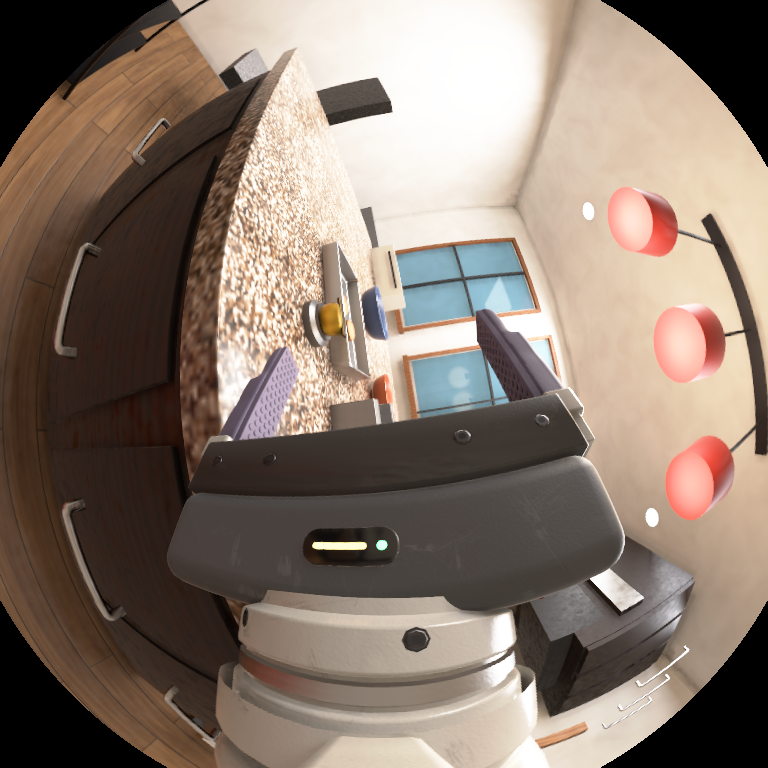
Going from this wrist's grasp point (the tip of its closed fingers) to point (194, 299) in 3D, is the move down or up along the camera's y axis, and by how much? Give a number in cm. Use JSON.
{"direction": "up", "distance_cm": 3.7}

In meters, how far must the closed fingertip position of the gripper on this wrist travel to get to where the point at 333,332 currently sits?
0.169

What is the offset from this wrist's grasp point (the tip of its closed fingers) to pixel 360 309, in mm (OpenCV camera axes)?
(-46, -127, 374)

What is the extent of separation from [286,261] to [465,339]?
2940 mm

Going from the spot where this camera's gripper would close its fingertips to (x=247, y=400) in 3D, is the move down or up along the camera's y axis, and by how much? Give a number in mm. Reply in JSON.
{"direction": "down", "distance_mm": 32}

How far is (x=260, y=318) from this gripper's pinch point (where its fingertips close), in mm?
116

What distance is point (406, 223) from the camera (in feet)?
10.657

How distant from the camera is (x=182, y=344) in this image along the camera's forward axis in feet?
0.487

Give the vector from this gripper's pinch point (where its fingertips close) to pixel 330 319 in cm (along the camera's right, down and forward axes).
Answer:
(-6.0, -5.0, 14.4)

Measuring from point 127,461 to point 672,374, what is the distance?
4.448 feet

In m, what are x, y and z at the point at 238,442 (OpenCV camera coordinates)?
(-0.046, 0.018, 0.073)

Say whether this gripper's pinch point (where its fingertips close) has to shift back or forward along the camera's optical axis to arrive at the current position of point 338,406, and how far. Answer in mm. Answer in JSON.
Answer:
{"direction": "forward", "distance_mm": 183}

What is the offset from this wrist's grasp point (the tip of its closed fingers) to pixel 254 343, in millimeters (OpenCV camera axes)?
(-99, -7, 37)

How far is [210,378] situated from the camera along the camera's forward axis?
0.141m

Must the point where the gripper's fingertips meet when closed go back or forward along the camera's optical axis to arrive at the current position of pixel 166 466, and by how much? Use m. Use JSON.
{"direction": "forward", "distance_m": 0.027}

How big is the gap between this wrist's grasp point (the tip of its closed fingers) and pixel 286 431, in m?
0.125

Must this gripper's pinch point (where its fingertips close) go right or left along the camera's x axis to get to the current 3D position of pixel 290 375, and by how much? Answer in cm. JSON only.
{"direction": "left", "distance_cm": 5.4}

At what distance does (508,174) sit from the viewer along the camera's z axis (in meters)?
2.431

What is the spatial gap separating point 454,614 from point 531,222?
4088mm

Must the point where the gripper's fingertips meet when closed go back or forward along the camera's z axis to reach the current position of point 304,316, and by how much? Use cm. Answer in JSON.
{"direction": "forward", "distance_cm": 13.8}
